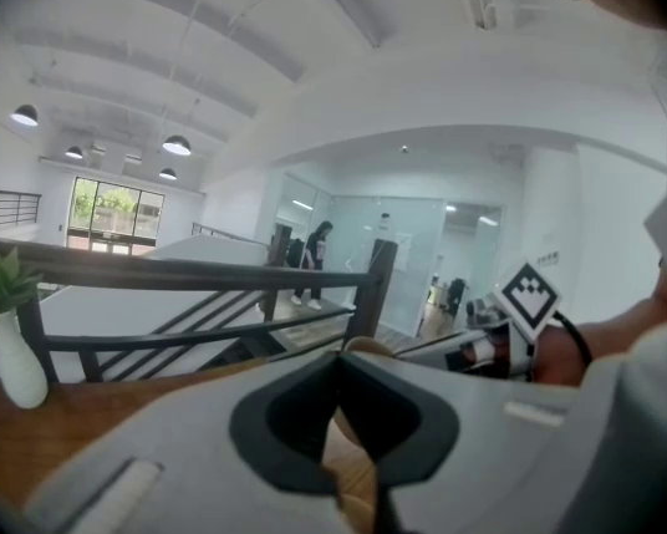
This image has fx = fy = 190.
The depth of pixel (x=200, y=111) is 2.91 metres.
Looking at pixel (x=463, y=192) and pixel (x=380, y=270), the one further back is pixel (x=463, y=192).
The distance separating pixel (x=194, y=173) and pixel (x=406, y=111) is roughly 6.83 metres.
